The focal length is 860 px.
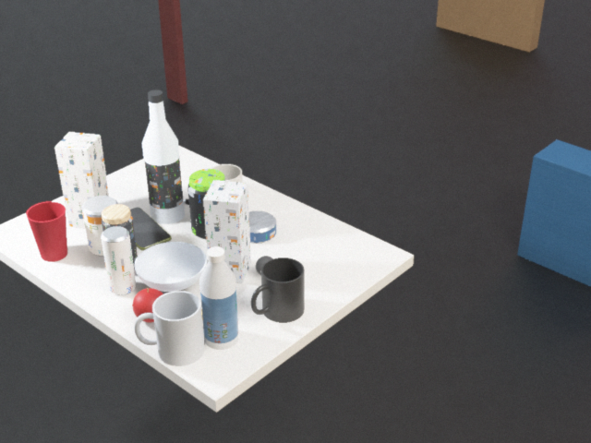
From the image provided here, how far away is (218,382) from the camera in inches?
58.38

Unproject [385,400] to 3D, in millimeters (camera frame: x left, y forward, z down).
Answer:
(-255, 2425, 506)

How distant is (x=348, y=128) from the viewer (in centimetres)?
385.5

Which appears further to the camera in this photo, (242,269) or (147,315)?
(242,269)

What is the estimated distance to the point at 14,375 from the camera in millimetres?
2521

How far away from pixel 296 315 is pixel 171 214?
17.23 inches

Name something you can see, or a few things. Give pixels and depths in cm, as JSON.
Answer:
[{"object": "box", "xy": [229, 224], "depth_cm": 164.6}, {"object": "bottle", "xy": [162, 165], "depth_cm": 182.6}]

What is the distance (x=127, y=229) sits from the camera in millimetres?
1703

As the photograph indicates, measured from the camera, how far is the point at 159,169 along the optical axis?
1830mm

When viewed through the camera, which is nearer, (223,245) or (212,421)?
(223,245)

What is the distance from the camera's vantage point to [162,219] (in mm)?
1900

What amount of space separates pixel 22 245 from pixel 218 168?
1.499ft

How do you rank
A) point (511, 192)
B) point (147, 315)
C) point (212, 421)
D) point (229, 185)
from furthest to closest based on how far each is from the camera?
point (511, 192) > point (212, 421) > point (229, 185) > point (147, 315)

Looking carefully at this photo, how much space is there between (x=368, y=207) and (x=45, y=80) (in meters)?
1.974

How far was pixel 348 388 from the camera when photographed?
2466 millimetres

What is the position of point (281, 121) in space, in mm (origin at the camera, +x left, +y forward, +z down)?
(66, 3922, -459)

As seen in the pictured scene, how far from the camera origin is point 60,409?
7.885 feet

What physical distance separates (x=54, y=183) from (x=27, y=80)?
109.8cm
